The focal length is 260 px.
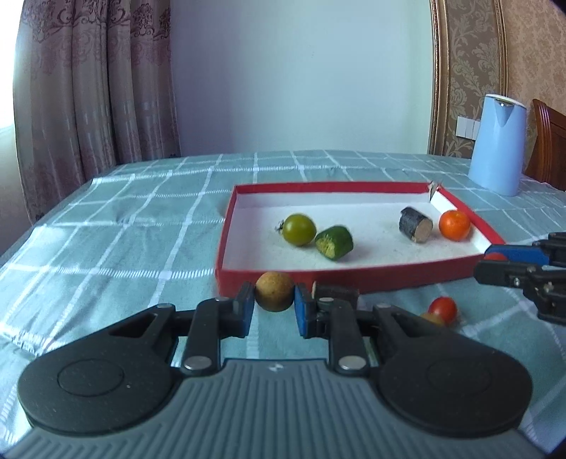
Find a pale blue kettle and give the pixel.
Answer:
[497,144]

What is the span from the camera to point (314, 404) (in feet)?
0.154

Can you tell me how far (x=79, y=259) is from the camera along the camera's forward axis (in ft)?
0.850

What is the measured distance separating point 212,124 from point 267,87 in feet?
1.089

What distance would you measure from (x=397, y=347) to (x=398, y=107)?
122.5 cm

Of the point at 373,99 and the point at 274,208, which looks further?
the point at 373,99

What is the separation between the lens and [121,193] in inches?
17.47

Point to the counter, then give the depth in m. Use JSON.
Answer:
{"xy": [141, 226], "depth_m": 0.329}

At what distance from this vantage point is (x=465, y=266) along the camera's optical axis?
21.1 centimetres

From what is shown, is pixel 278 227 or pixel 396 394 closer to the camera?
pixel 396 394

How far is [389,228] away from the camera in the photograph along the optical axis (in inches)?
12.49

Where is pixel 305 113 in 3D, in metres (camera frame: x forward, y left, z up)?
(1.131, -0.135, 0.505)

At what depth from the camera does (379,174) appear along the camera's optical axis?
0.507m

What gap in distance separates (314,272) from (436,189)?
1.007 ft

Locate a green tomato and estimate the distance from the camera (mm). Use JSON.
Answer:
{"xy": [299, 229], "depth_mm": 270}

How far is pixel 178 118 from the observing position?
1.230m

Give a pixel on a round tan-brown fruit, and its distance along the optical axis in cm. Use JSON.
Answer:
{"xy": [274, 291], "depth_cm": 14.0}

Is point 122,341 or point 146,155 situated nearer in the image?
point 122,341

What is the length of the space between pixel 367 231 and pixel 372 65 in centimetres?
100.9

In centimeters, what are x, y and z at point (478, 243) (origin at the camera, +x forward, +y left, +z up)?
(26.9, -26.4, -2.5)

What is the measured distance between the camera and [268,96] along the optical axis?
44.09 inches

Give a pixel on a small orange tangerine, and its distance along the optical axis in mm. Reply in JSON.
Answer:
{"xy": [454, 225], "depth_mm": 276}

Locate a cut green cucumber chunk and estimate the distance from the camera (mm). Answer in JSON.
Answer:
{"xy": [334, 242], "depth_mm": 247}
